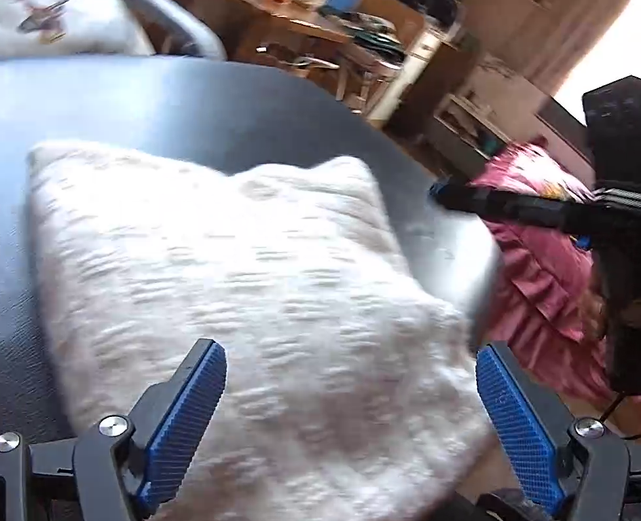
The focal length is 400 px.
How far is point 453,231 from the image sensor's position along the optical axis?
580 mm

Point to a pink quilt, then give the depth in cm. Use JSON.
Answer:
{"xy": [534, 247], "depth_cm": 90.5}

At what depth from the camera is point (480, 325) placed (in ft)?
1.49

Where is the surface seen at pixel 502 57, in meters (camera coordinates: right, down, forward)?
(1.297, -1.450, 2.417)

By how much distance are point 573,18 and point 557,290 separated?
239.4 centimetres

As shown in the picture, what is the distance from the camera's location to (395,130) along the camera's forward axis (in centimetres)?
269.8

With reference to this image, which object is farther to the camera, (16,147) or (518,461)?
(16,147)

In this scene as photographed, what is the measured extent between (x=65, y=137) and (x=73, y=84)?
10.9 cm

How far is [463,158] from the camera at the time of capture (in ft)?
8.38

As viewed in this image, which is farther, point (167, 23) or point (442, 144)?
point (442, 144)

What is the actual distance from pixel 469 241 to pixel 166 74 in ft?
1.66

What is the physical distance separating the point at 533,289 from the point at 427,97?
6.857ft

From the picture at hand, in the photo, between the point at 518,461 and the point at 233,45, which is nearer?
the point at 518,461

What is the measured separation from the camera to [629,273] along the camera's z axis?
0.538ft

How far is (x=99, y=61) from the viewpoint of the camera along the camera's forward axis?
416 mm

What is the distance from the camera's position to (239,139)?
452 mm

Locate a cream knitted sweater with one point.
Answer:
(246,299)

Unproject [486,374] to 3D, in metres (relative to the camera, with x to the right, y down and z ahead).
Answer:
(0.048, 0.034, 0.108)

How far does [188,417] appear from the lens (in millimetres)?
90
